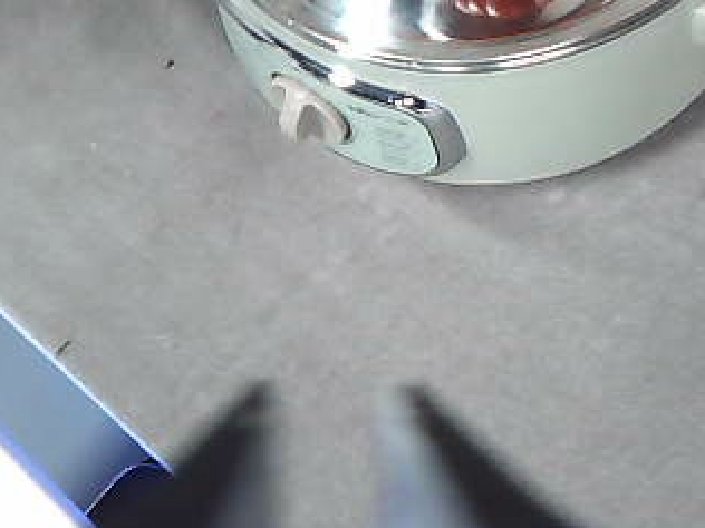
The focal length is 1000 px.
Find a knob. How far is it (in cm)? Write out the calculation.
Position in the image: (304, 114)
Edges: (271, 89), (338, 144)
Span in pixels = √((338 - 271)² + (144 - 89)²) = 87 px
True span ≈ 3.7 cm
Depth = focal length · true span / span in pixels = 1000 · 3.7 / 87 = 42.5 cm
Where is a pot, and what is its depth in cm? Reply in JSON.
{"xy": [378, 56], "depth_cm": 36.4}
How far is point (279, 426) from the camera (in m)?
0.462
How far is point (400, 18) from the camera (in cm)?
48.1
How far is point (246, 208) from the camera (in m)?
0.500
